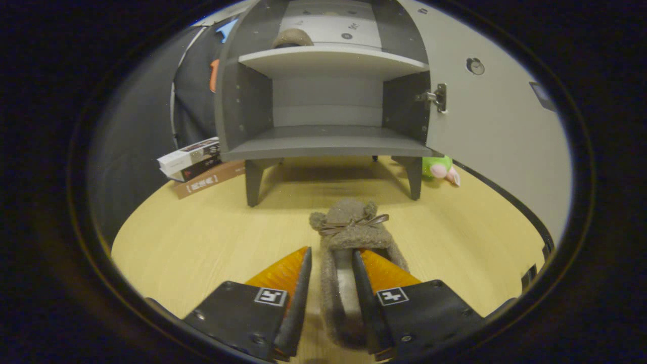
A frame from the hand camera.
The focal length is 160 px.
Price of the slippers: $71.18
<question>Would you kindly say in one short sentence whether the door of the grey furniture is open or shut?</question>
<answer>The door is open.</answer>
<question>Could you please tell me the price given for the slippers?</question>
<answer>$71.18</answer>
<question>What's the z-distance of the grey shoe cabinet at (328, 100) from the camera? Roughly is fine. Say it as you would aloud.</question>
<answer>forty-one centimetres</answer>
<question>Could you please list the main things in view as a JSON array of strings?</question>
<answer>["grey cabinet", "fuzzy brown slipper", "gripper fingers", "stacked boxes or books", "green and pink object", "pale wooden surface"]</answer>
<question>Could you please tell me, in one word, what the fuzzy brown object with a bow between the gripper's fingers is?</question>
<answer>Slipper</answer>
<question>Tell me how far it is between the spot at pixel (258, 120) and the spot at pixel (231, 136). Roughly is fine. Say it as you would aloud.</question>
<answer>thirteen centimetres</answer>
